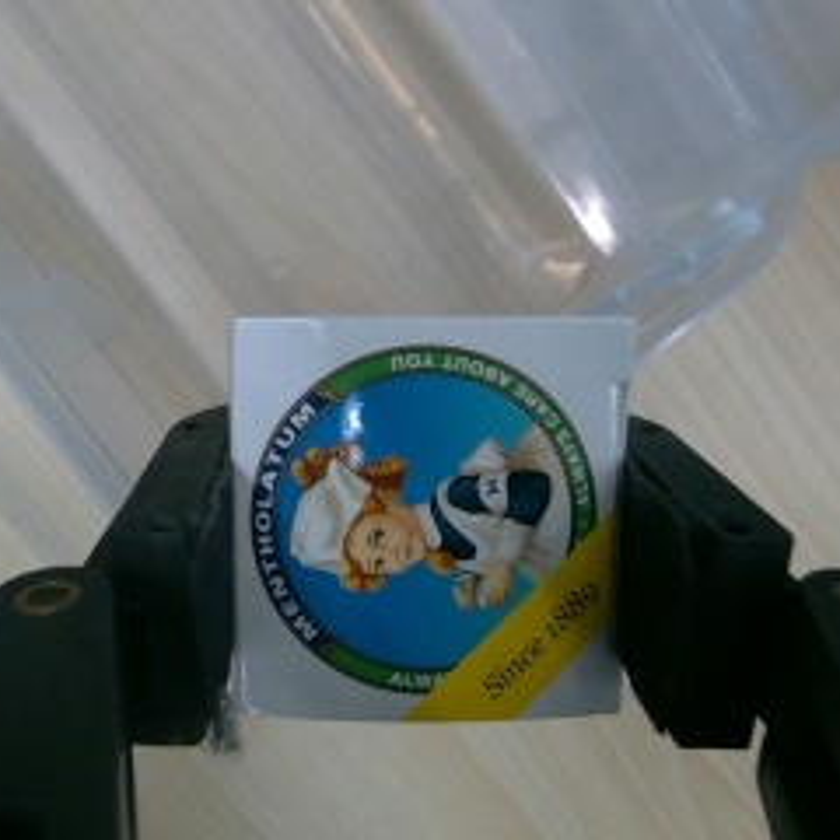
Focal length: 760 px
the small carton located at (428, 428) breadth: 4.3 cm.
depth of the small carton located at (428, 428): 8.6 cm.
